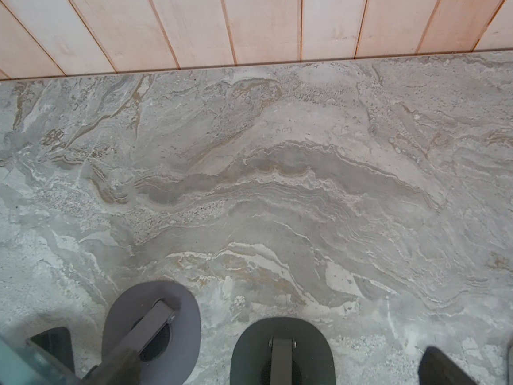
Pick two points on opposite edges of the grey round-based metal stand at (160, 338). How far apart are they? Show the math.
Real size ≈ 8.3 cm
Opposite edges: (102, 338), (200, 338)
Size in pixels = 200 - 102 = 98 px
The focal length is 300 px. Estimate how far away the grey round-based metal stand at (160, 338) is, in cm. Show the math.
Depth = focal length * real size / size in pixels = 300 * 8.3 / 98 = 25.4 cm
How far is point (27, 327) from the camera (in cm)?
25.6
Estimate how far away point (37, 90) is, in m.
0.335
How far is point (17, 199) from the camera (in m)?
0.294
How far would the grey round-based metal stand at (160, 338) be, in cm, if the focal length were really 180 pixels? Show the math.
Depth = focal length * real size / size in pixels = 180 * 8.3 / 98 = 15.2 cm
